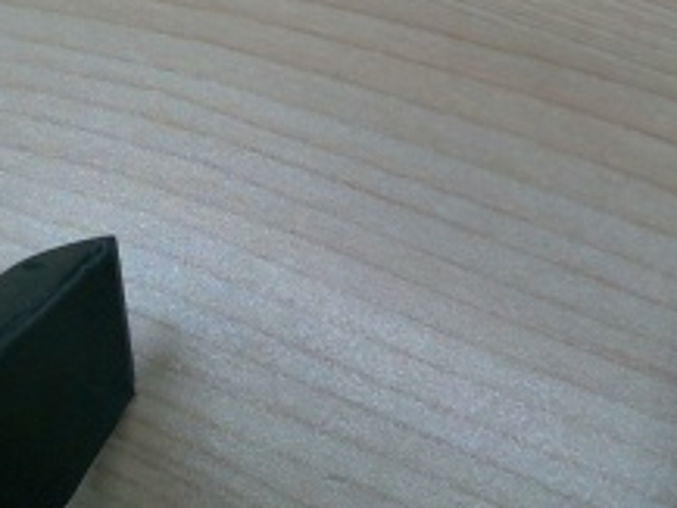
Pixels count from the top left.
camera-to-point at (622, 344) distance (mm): 97
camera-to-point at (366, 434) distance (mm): 95
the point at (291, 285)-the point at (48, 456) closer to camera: point at (48, 456)
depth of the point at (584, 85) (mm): 116
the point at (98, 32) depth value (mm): 128
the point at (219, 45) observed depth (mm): 125
